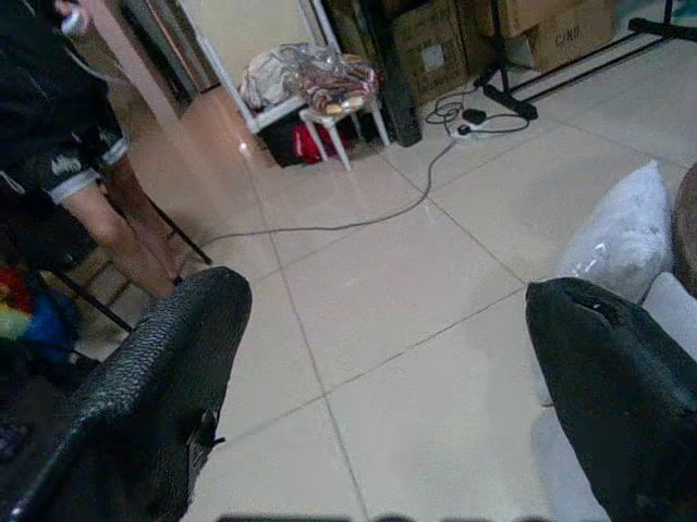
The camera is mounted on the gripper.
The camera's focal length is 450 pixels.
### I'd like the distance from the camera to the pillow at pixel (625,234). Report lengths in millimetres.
The camera is 631 mm from the pillow at pixel (625,234).

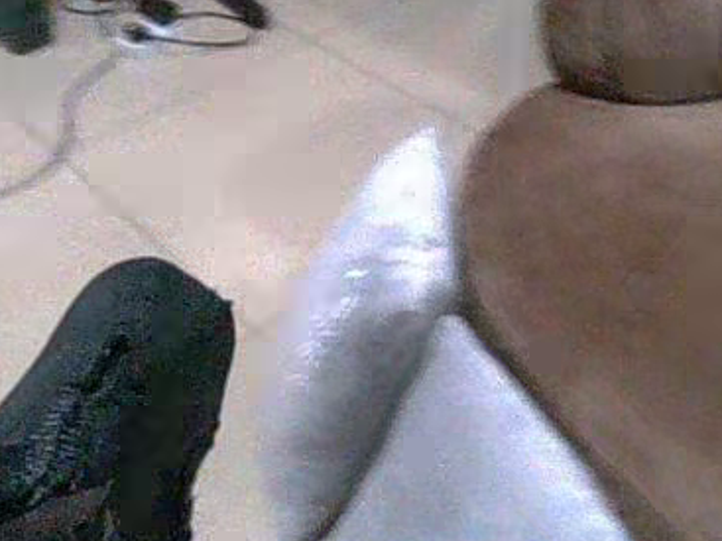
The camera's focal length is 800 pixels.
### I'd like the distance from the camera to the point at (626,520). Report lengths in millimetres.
The camera is 543 mm from the point at (626,520).

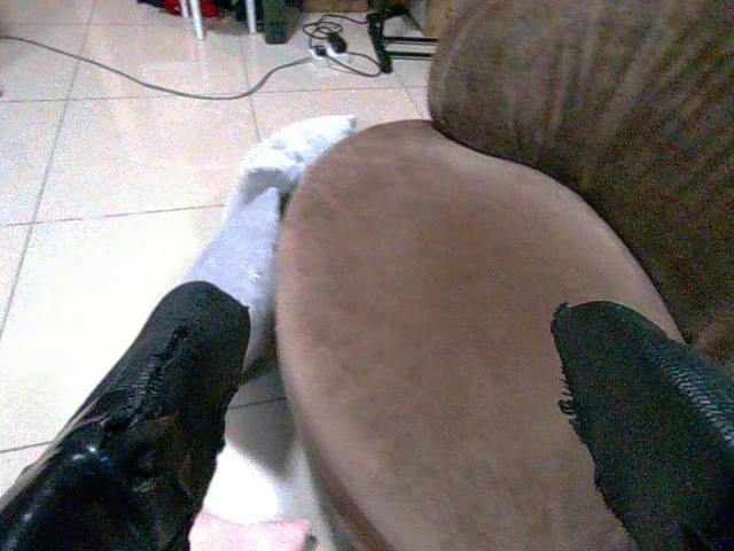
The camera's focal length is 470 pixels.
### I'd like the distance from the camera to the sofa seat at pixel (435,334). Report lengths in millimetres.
The camera is 513 mm from the sofa seat at pixel (435,334).

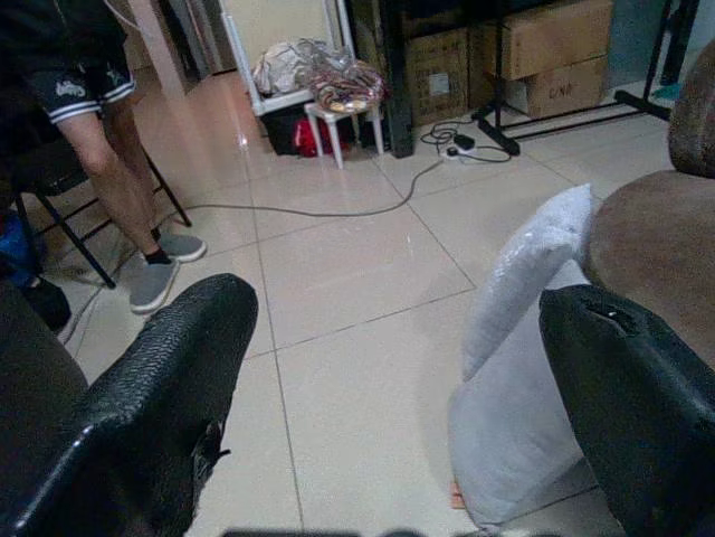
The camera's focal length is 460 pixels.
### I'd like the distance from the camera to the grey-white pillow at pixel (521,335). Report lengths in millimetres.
The camera is 729 mm from the grey-white pillow at pixel (521,335).

